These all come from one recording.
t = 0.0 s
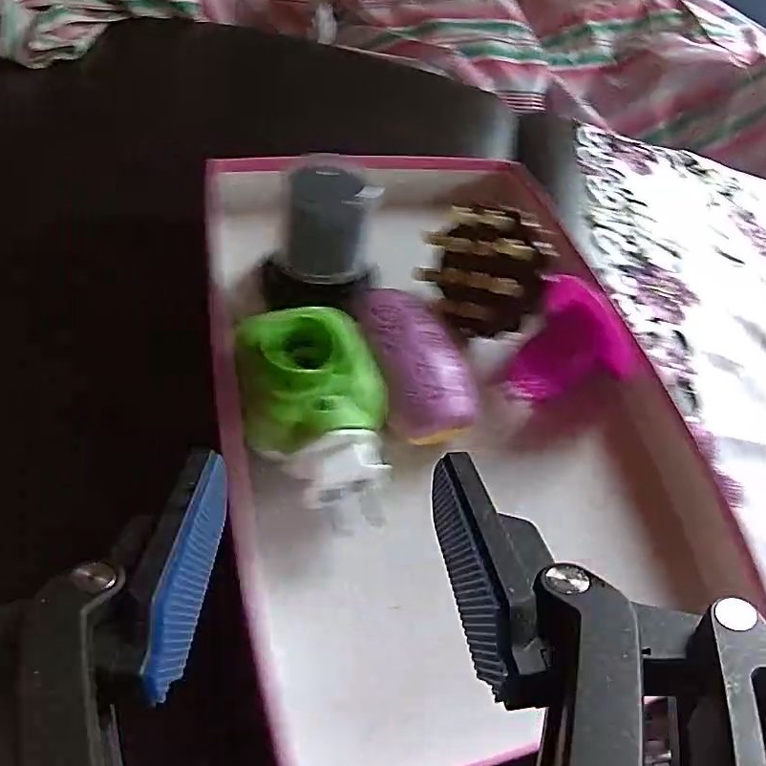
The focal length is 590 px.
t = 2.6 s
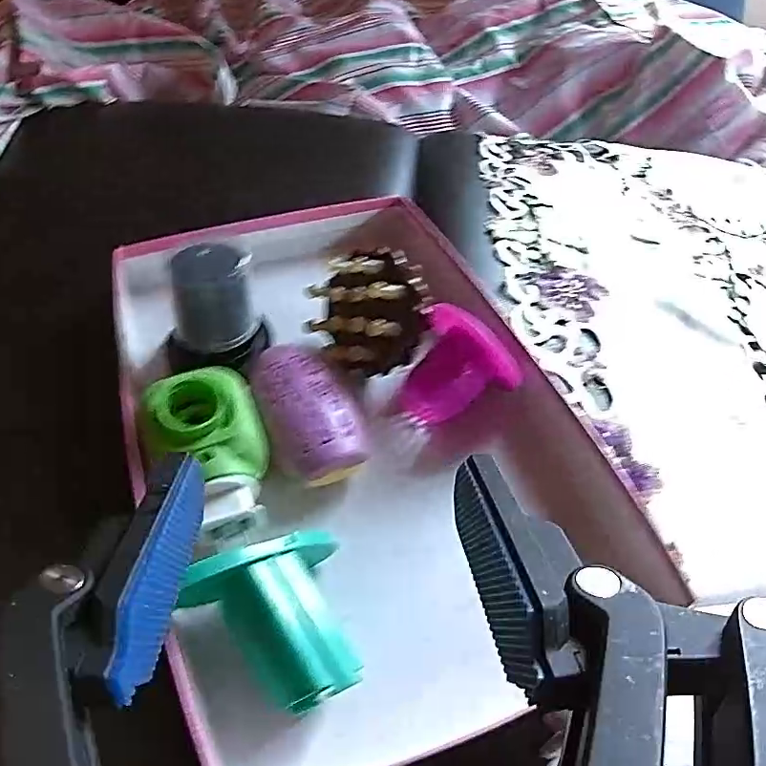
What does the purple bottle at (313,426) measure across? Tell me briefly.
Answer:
Roughly 4.4 centimeters.
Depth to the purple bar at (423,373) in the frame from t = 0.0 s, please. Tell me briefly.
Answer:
It's about 22.8 centimeters away.
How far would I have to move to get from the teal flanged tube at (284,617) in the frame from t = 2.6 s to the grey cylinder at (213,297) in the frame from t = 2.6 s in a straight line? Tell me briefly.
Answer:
Around 14.9 centimeters.
